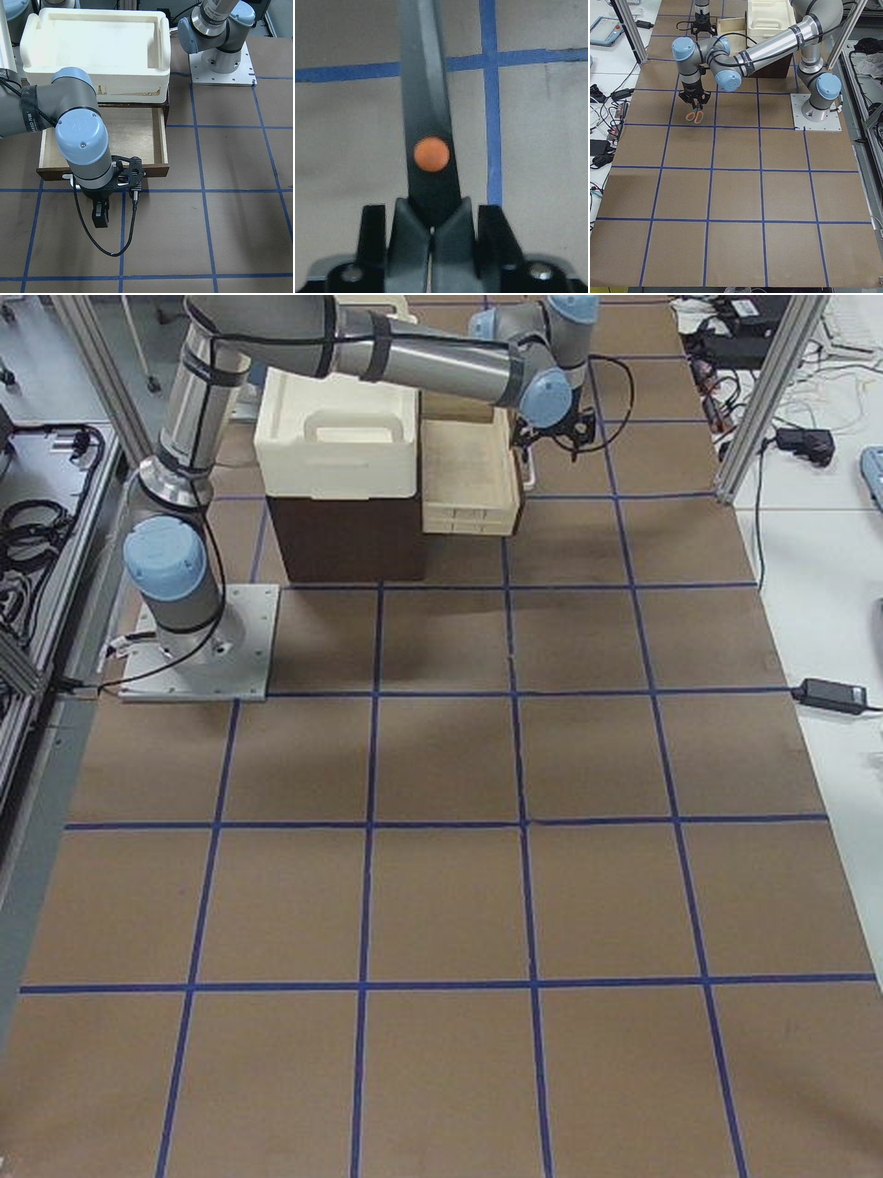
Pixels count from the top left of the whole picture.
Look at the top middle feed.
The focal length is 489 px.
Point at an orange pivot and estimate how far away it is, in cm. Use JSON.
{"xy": [431, 155], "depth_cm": 14.3}
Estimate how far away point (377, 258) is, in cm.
11.5
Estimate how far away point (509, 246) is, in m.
0.123
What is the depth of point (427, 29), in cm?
14.0
